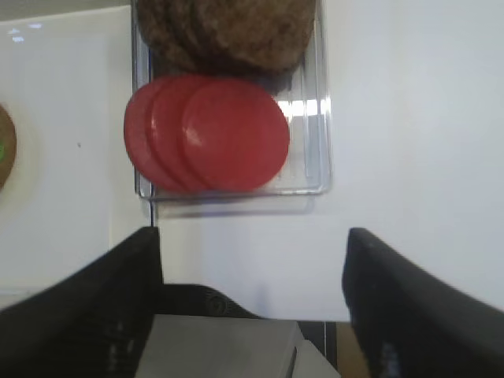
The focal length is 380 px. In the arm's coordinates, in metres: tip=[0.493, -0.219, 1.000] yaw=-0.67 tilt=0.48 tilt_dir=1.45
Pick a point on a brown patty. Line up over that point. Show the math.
Brown patty: pixel (264, 35)
Where the gripper would land: (312, 217)
Gap right in the picture ≈ -0.029 m
Gap up in the picture ≈ 0.127 m
Picture right, in the arm's axes = (cos(yaw), sin(yaw)) = (cos(-0.67), sin(-0.67)) = (0.784, -0.621)
Picture up, in the arm's axes = (-sin(yaw), cos(yaw)) = (0.621, 0.784)
Move = gap right × picture right + gap up × picture up = -0.029 × (0.784, -0.621) + 0.127 × (0.621, 0.784) = (0.056, 0.118) m
New position = tip + move = (0.493, -0.219) + (0.056, 0.118) = (0.549, -0.101) m
Distance to move = √(0.056² + 0.118²) = 0.131 m
Lined up before moving (within 0.02 m)? 0.131 ≥ 0.02, so no
